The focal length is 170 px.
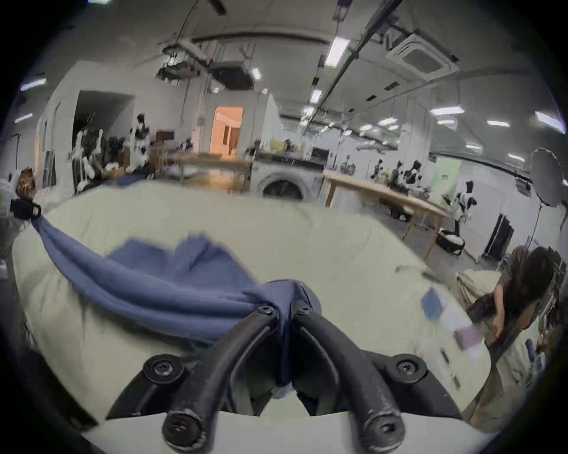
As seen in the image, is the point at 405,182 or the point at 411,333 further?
the point at 405,182

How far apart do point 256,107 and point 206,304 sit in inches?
258.37

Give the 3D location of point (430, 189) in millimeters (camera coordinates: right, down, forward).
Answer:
(3618, -923, 3052)

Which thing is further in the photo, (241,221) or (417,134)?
(417,134)

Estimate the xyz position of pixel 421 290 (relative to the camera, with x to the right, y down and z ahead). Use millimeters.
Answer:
(446, 207, 401)

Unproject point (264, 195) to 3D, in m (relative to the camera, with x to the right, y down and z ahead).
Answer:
(-0.166, -0.269, 1.415)

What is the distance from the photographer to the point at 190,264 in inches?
13.19

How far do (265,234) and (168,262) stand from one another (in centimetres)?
32.3

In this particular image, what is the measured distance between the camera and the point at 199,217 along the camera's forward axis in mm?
592

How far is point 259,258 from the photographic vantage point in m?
0.440

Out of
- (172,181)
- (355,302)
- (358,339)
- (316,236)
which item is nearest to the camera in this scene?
(358,339)

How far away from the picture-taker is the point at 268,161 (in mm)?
1262

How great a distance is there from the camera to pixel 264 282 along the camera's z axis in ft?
1.197

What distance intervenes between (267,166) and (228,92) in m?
5.863

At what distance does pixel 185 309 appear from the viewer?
0.164 meters

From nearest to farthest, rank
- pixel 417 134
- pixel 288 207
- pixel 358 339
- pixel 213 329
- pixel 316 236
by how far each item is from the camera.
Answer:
pixel 213 329 → pixel 358 339 → pixel 316 236 → pixel 288 207 → pixel 417 134

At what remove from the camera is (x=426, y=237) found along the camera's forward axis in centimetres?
273.7

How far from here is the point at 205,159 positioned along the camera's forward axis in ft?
4.355

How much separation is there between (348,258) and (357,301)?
18.6cm

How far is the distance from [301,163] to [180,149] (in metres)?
3.379

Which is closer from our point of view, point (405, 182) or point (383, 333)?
point (383, 333)

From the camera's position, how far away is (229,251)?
0.441 meters

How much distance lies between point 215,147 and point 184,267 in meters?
6.646
